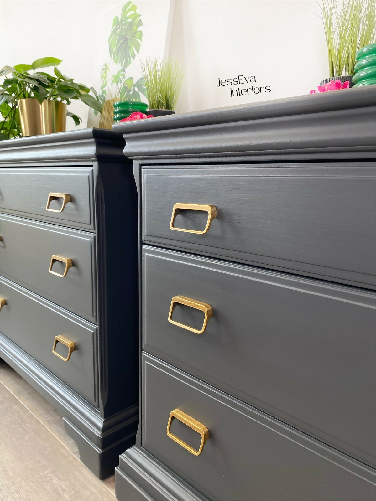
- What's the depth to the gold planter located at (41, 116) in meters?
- 1.76 metres.
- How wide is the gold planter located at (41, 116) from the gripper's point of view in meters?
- 0.15 metres.
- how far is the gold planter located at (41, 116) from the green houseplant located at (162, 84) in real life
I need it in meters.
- 0.46 metres.
